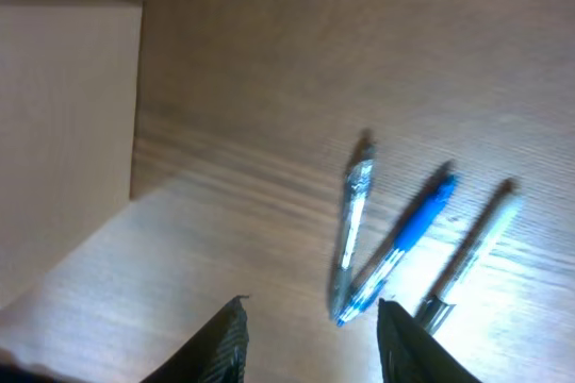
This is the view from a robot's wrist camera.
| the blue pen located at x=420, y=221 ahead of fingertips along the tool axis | 11.0 cm |
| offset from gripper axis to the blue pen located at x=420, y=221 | right by 6.3 cm, then down by 3.3 cm |
